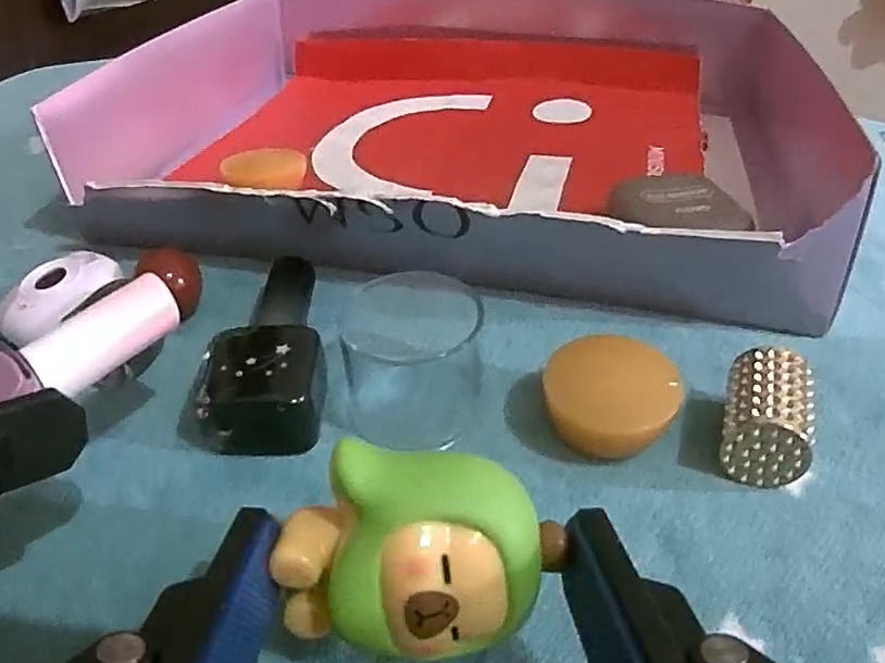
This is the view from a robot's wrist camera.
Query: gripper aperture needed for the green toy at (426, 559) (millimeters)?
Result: ~44mm
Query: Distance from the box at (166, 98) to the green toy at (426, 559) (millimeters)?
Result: ~300mm
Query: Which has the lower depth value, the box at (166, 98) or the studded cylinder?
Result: the studded cylinder
